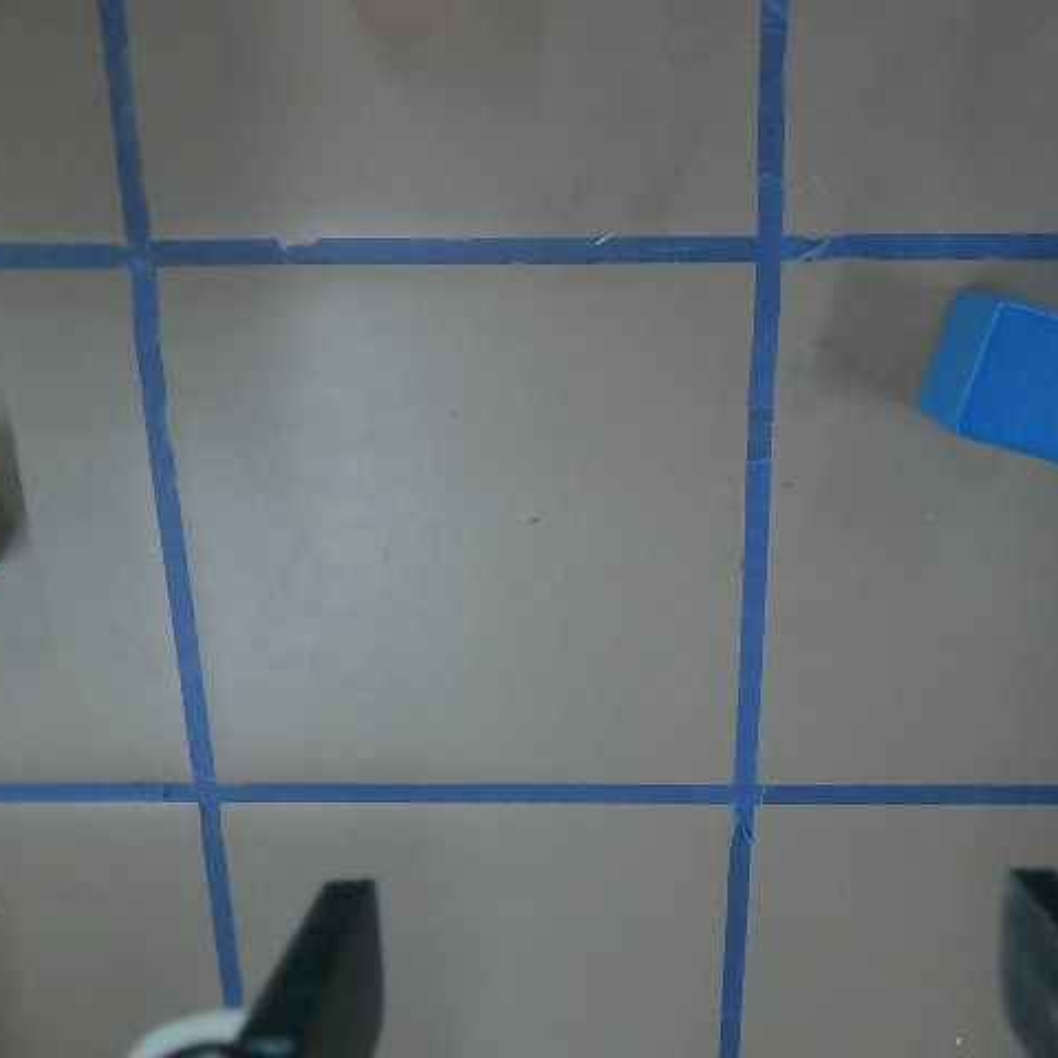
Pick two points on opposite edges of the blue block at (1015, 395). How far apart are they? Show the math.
Physical span ≈ 5.0 cm
Edge pixels: (1000, 448), (1042, 309)
Span in pixels = √((1042 - 1000)² + (448 - 309)²) = 145 px
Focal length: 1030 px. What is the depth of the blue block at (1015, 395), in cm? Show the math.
Depth = focal length · physical span / span in pixels = 1030 · 5.0 / 145 = 35.5 cm
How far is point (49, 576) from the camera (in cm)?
43.8
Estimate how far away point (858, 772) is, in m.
0.461
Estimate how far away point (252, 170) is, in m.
0.390
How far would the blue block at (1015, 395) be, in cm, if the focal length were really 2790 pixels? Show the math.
Depth = focal length · physical span / span in pixels = 2790 · 5.0 / 145 = 96.2 cm
